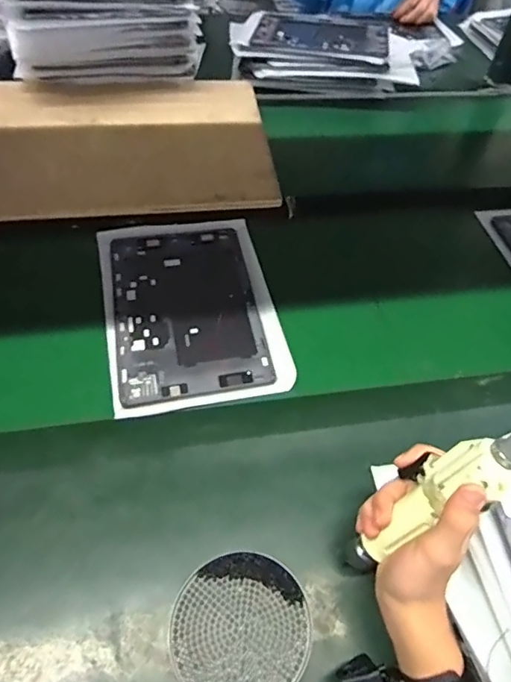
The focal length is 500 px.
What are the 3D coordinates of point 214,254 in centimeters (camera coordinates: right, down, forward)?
(-5.3, -11.5, 66.5)

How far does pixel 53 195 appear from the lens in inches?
27.36

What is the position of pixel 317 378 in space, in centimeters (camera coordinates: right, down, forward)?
(6.9, 4.1, 55.4)

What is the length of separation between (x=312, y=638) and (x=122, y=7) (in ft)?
2.928

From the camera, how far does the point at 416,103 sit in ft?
3.114

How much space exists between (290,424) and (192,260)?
0.264 m

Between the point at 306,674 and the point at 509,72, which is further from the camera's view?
the point at 509,72

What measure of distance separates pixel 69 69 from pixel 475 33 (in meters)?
0.904

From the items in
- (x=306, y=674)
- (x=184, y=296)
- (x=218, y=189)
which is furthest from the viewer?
(x=218, y=189)

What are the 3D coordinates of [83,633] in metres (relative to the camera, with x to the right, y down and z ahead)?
(-0.137, 0.235, 0.416)

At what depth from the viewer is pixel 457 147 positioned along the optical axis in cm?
106.1

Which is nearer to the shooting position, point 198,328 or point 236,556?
point 236,556

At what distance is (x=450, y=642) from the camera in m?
0.347

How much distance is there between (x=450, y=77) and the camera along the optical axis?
986mm

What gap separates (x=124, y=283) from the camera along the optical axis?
625 mm

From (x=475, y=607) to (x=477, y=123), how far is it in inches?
35.49

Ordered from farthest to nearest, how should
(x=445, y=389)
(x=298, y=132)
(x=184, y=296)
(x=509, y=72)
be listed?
(x=509, y=72)
(x=298, y=132)
(x=184, y=296)
(x=445, y=389)

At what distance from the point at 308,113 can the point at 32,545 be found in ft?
2.517

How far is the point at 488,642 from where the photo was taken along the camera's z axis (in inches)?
15.31

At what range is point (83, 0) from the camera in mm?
778

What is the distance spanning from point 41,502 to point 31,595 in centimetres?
7.5

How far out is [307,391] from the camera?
1.784ft

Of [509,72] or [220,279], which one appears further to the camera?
[509,72]
